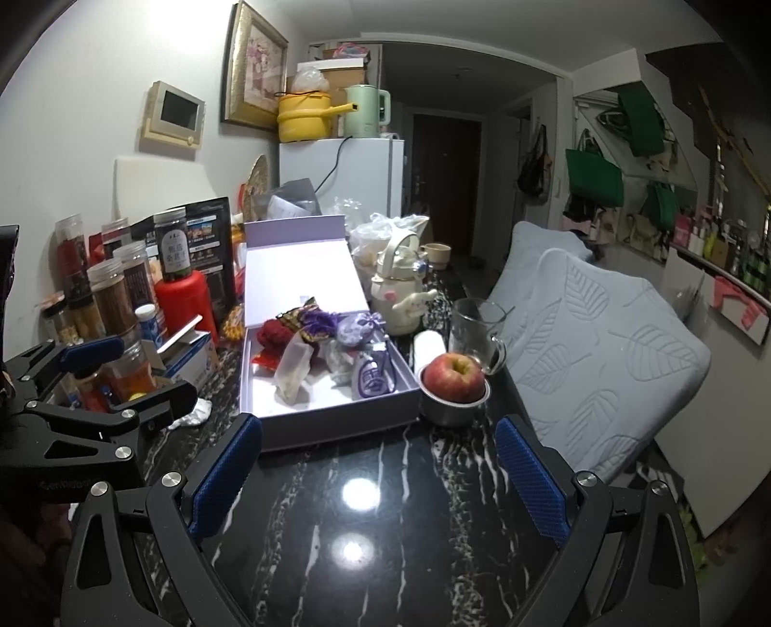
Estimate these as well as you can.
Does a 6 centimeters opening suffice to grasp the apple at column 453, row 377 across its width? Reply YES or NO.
NO.

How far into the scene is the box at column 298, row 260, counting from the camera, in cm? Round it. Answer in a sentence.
Looking through the camera, the box at column 298, row 260 is about 59 centimeters away.

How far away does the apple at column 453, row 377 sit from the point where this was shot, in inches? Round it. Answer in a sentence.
The apple at column 453, row 377 appears at a camera distance of 13 inches.

